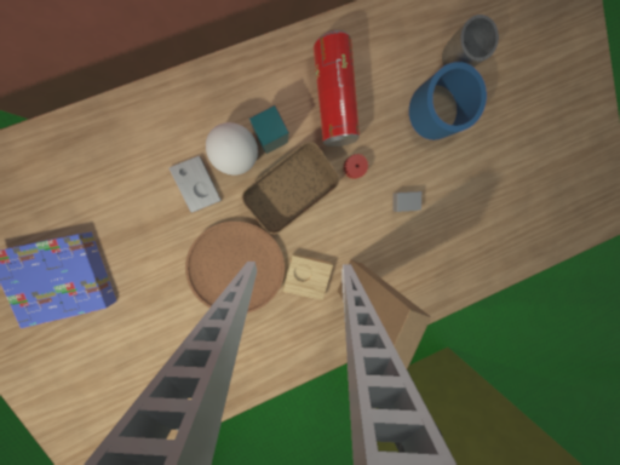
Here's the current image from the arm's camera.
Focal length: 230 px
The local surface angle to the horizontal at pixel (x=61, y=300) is 0 deg.
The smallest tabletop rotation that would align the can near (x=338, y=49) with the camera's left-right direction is 83 deg.
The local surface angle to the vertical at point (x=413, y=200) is 90 deg.
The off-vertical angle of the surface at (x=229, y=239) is 87 deg.
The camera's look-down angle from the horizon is 79 deg.
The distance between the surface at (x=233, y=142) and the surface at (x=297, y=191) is 11.9 cm.
